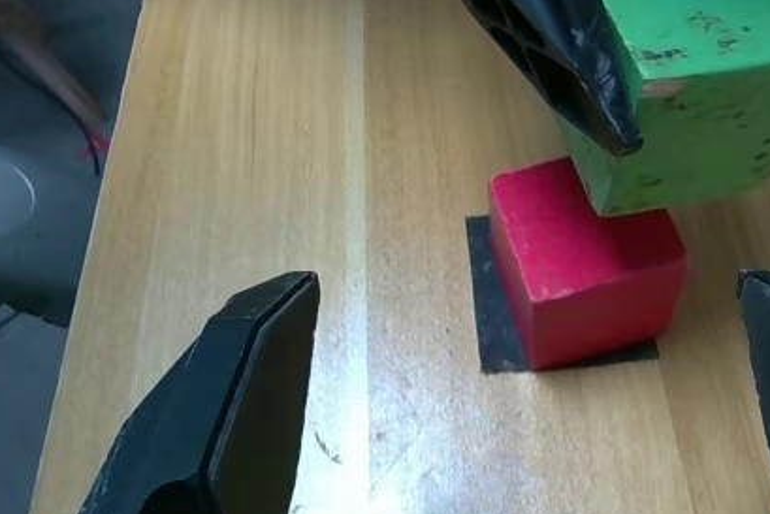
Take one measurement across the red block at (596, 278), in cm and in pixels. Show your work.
Real size ≈ 5.4 cm
Edge pixels: (563, 158), (616, 348)
Size in pixels = √((616 − 563)² + (348 − 158)²) = 197 px
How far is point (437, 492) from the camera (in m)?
0.191
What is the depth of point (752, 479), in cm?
18.5
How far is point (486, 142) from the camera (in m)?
0.255
